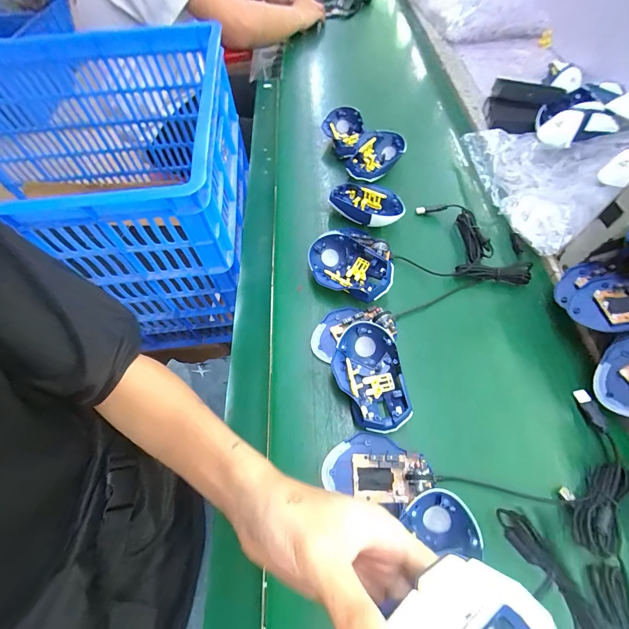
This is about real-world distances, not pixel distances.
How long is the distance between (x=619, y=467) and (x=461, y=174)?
476mm

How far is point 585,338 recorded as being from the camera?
38.8cm

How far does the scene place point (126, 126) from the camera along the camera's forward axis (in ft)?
2.258

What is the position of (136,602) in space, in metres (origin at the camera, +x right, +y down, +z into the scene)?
(-0.176, 0.285, 0.308)

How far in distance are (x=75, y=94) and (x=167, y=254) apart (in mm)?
481

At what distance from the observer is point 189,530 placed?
354mm

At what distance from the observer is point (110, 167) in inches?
29.83

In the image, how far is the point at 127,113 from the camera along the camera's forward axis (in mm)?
665

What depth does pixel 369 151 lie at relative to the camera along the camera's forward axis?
0.546 metres

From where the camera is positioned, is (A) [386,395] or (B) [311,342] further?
(B) [311,342]

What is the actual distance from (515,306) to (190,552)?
1.675ft

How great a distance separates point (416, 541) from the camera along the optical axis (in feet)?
0.583

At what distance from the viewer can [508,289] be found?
43.7 cm

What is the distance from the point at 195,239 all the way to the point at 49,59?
1.718ft

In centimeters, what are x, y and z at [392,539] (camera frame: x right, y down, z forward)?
(4.4, 12.5, 17.3)

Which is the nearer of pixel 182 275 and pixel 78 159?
pixel 182 275

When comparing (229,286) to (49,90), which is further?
(49,90)

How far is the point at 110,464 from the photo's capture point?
1.034 ft

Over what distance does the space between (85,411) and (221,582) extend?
0.213 m

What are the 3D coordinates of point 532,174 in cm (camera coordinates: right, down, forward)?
(37.1, -23.7, 52.8)

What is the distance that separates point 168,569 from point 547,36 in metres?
1.267

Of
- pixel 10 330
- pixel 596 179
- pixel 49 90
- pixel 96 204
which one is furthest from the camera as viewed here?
pixel 49 90

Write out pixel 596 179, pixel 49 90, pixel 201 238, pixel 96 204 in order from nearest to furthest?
pixel 96 204 < pixel 201 238 < pixel 596 179 < pixel 49 90
